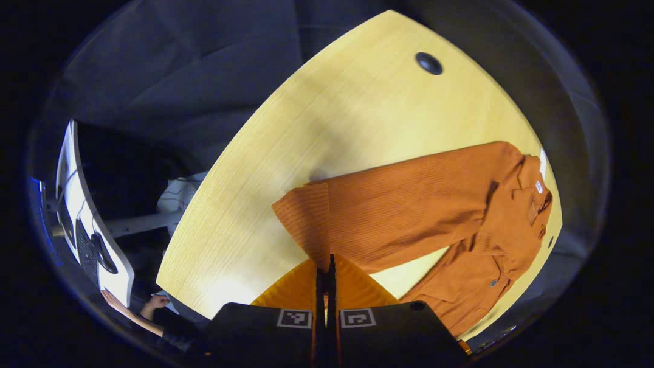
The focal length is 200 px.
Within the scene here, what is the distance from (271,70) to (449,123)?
527 mm

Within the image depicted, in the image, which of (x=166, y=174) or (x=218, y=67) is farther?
(x=166, y=174)

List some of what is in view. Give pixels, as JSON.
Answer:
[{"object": "sleeve cuff", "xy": [305, 222]}]

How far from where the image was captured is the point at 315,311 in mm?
75

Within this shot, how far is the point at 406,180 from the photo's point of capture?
0.22m

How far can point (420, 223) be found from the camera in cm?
22.9

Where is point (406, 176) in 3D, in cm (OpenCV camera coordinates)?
(9.7, -1.0, 22.3)

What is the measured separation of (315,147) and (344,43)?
0.621 feet

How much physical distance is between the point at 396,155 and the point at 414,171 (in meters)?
0.03

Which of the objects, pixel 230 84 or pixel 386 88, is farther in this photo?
pixel 230 84

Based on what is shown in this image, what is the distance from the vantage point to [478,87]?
22.8 cm

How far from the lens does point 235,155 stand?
0.21 meters

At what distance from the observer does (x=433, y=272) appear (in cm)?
23.1

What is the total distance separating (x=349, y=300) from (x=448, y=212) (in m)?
0.21

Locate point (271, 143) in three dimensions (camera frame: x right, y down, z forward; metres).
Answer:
(-0.063, -0.052, 0.212)

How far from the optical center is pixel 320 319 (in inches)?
2.70

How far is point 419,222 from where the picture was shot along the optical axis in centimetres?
22.9

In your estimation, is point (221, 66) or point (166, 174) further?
point (166, 174)
